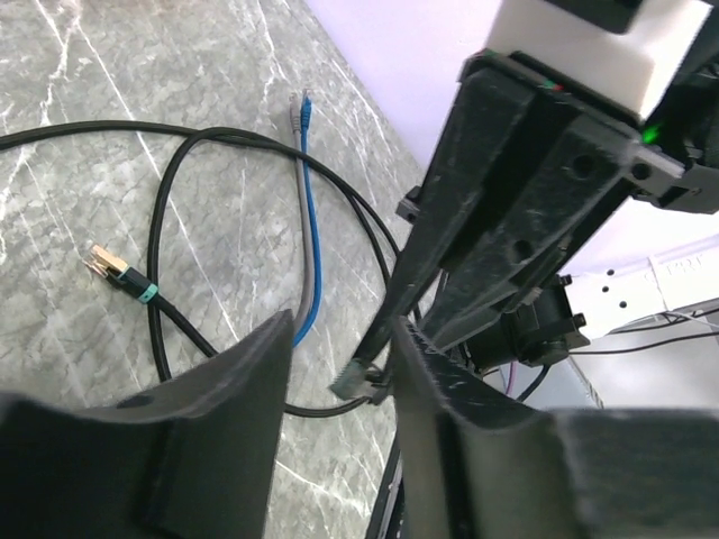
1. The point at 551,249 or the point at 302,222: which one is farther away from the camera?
The point at 302,222
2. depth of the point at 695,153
Approx. 21.3 centimetres
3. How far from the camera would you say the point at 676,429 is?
Approx. 3.2 centimetres
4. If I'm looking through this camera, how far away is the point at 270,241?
Approx. 37.6 centimetres
